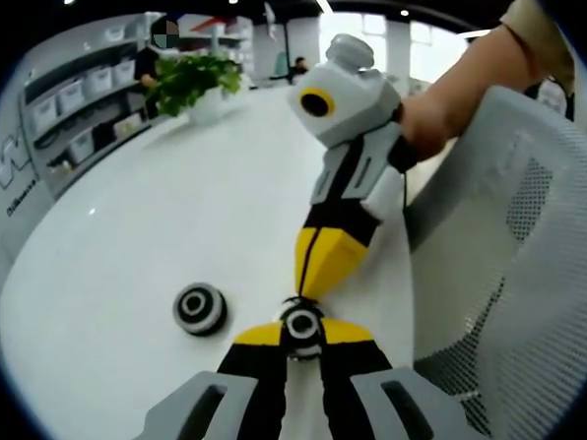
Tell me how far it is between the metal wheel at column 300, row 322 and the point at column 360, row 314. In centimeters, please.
Around 4.8 cm
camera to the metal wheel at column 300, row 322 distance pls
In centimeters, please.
Around 12.3 cm
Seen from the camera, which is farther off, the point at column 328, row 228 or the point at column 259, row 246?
The point at column 259, row 246
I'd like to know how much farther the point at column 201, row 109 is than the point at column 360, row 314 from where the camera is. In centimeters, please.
Around 47.8 cm
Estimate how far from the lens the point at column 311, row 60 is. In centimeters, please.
Around 365.3 cm
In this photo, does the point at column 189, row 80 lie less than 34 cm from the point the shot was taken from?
Nope
